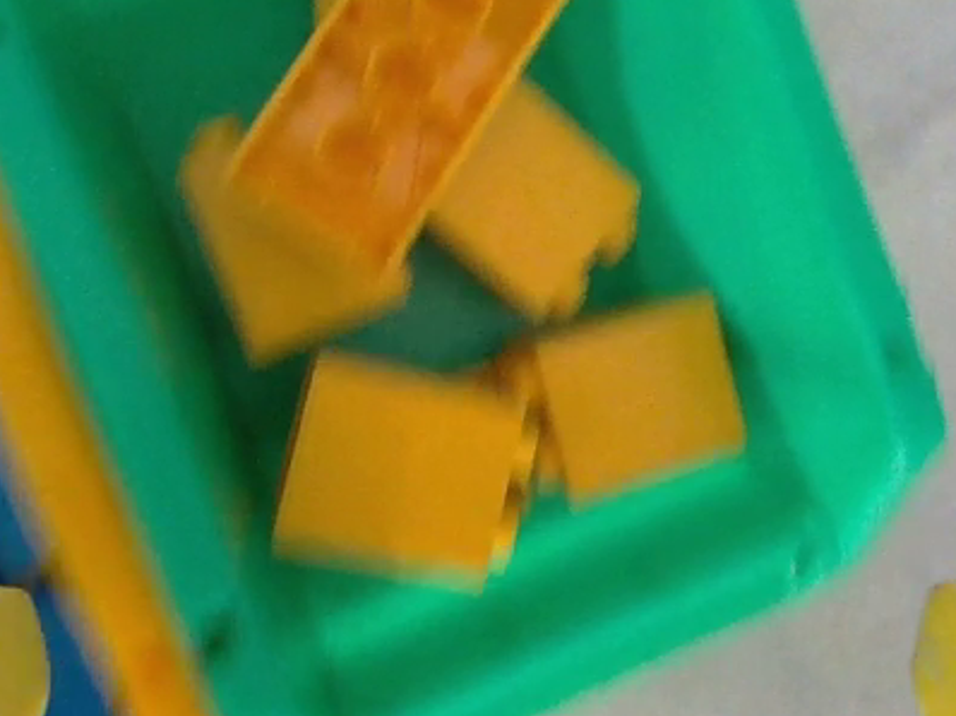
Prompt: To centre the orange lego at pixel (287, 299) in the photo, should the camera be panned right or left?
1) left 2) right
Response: 1)

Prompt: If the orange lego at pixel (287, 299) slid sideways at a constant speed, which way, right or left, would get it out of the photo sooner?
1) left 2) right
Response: 1)

